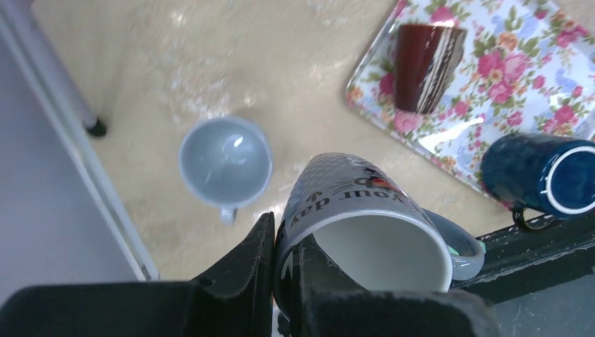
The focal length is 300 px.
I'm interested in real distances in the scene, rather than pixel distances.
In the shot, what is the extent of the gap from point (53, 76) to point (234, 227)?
0.890 feet

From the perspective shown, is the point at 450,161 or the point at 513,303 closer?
the point at 450,161

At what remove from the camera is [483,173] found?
0.383 meters

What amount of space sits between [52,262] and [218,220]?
0.593 feet

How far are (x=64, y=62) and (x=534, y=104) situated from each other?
1.823ft

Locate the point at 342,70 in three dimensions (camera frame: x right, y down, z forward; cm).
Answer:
(4.7, -11.7, 35.2)

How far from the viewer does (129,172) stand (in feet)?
1.207

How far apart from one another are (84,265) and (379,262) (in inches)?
14.99

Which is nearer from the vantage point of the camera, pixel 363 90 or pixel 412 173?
pixel 363 90

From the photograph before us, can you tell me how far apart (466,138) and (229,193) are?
0.296 m

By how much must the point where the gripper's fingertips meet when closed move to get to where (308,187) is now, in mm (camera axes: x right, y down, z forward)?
(11, -17, -12)

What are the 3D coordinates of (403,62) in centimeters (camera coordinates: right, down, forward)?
(10.4, -11.0, 30.6)

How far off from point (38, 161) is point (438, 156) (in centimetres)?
48.1

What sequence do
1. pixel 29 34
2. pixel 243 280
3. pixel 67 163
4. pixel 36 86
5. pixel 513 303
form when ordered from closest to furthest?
1. pixel 243 280
2. pixel 29 34
3. pixel 36 86
4. pixel 67 163
5. pixel 513 303

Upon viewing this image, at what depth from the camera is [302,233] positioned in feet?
0.336

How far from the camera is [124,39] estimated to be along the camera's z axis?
331 millimetres

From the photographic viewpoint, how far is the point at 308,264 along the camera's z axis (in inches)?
3.34

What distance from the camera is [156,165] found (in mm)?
367

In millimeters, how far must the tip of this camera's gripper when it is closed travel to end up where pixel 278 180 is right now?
234

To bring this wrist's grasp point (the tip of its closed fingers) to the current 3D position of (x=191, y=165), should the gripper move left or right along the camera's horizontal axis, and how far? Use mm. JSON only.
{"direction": "left", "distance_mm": 96}

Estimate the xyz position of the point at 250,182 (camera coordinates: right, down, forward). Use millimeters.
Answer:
(-53, 12, 308)

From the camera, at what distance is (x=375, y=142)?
376 mm

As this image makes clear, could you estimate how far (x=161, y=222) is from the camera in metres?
0.386

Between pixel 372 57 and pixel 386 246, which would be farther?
pixel 372 57

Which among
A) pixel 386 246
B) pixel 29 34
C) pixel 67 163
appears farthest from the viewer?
pixel 67 163

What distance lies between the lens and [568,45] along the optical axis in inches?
14.00

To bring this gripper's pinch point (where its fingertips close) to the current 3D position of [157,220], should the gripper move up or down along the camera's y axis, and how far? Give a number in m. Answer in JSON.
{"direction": "down", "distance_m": 0.039}
